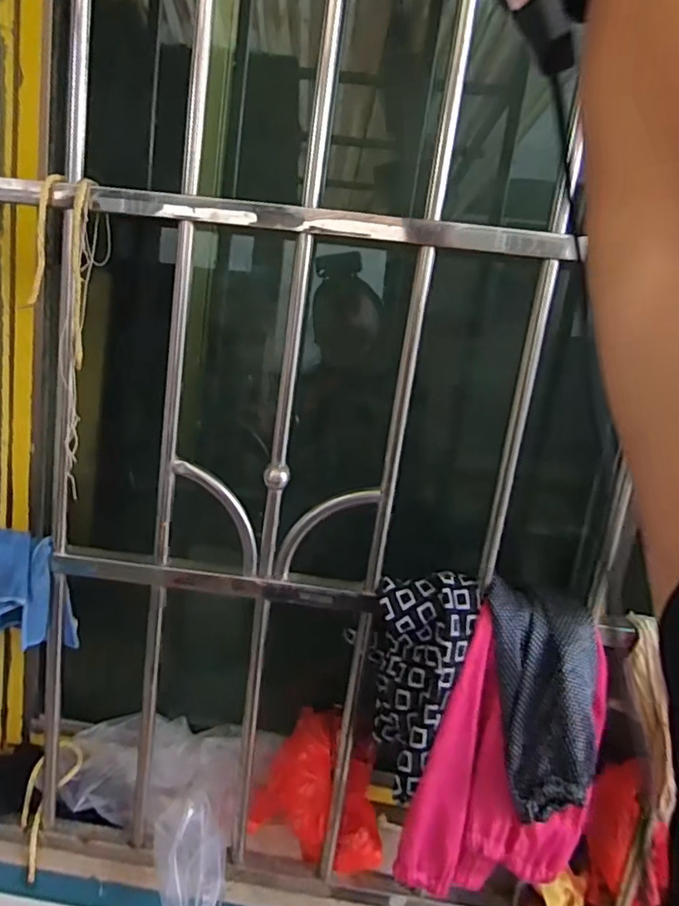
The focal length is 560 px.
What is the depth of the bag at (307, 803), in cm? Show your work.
Edge pixels: (337, 714), (338, 875)
Physical span ≈ 19.4 cm
Apparent span = √((338 - 337)² + (875 - 714)²) = 161 px
Distance = focal length × physical span / apparent span = 560 × 19.4 / 161 = 67.5 cm
